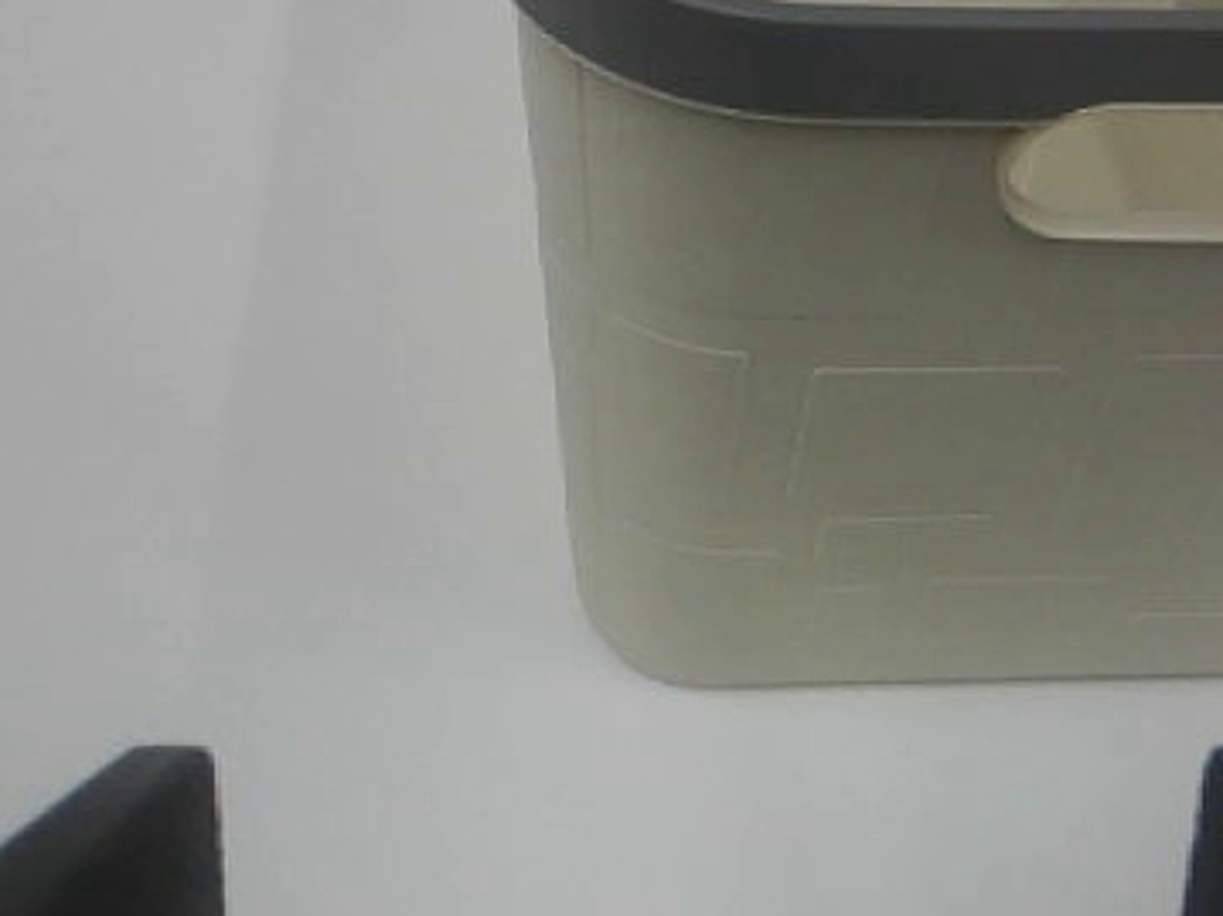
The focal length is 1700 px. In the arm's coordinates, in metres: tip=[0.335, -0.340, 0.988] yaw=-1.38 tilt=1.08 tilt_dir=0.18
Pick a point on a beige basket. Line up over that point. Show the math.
Beige basket: at (1078, 451)
Spot straight below the gripper: below the image
Offset right in the image ≈ 0.077 m
Offset up in the image ≈ 0.147 m
Image right, in the arm's axes = (cos(yaw), sin(yaw)) = (cos(-1.38), sin(-1.38)) = (0.190, -0.982)
Image up, in the arm's axes = (-sin(yaw), cos(yaw)) = (0.982, 0.190)
Move = offset right × image right + offset up × image up = 0.077 × (0.190, -0.982) + 0.147 × (0.982, 0.190) = (0.159, -0.048) m
New position = tip + move = (0.335, -0.340) + (0.159, -0.048) = (0.494, -0.388) m
Distance to move = √(0.159² + (-0.048)²) = 0.166 m
Lined up already (within 0.02 m)? 0.166 ≥ 0.02, so no
